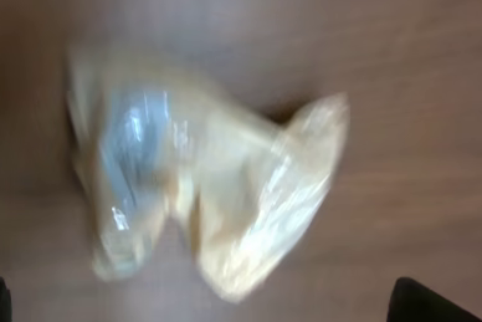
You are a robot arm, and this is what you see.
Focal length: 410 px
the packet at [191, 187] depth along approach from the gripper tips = 0.155 meters
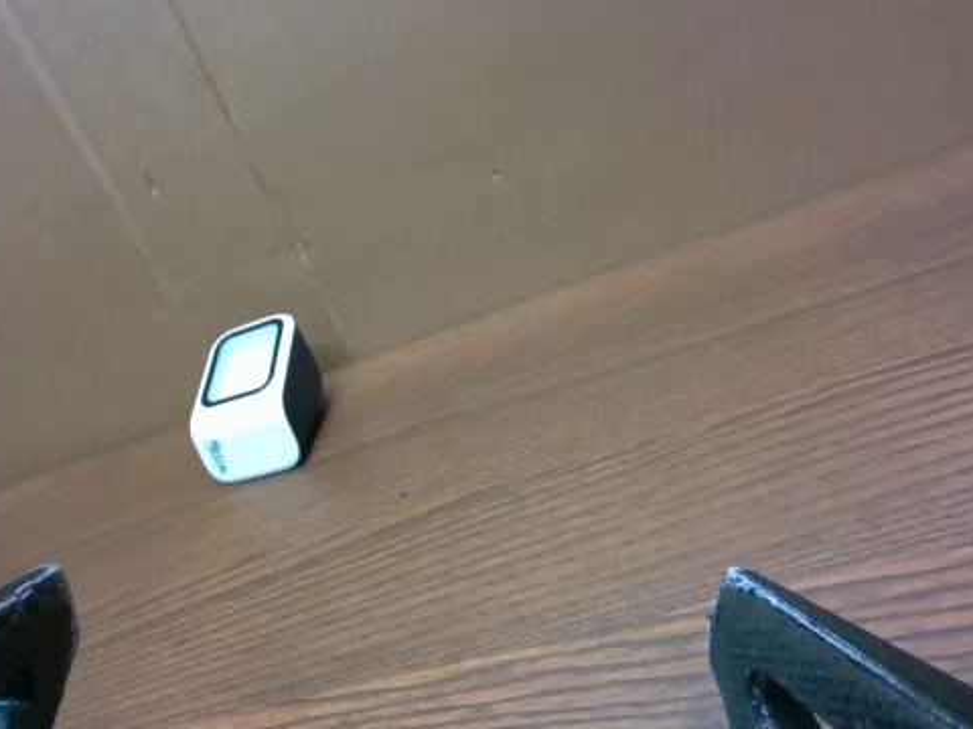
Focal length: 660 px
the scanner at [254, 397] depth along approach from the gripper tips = 0.388 meters
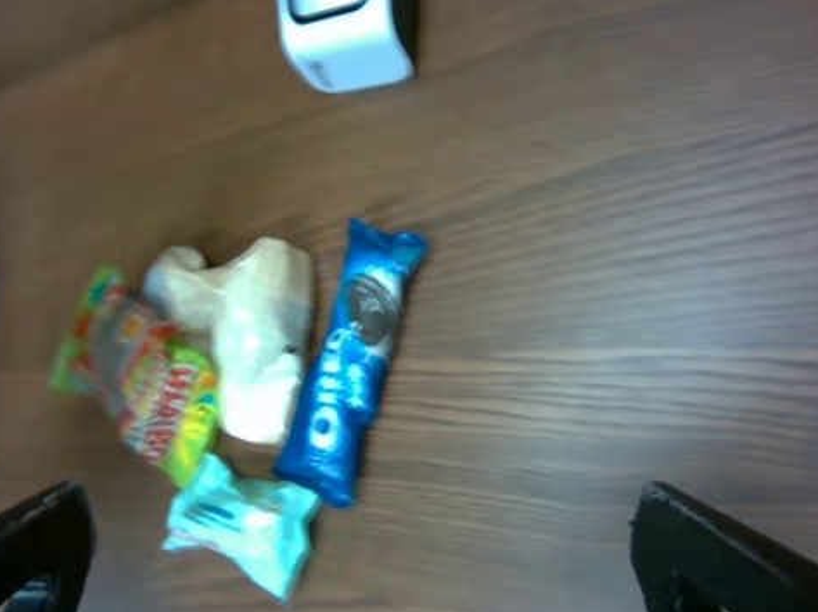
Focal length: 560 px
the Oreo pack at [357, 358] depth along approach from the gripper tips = 0.260 meters
